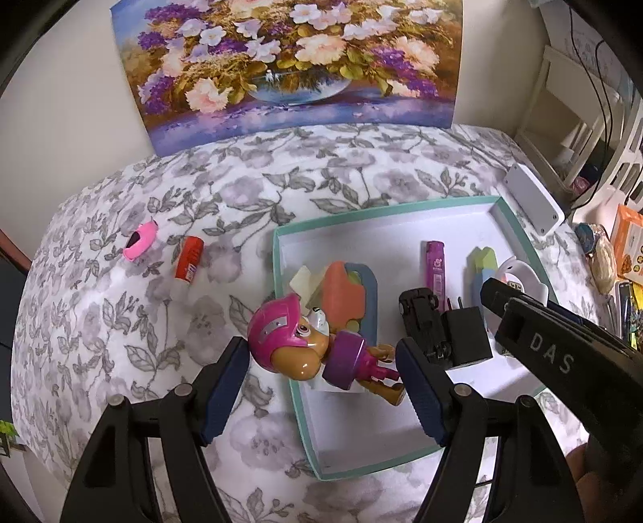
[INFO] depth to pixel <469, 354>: 17 cm
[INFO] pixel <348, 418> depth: 18 cm
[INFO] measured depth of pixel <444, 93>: 30 cm
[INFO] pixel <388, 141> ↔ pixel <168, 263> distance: 37 cm
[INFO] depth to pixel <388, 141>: 34 cm
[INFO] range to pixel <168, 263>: 27 cm
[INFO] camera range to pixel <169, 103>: 30 cm
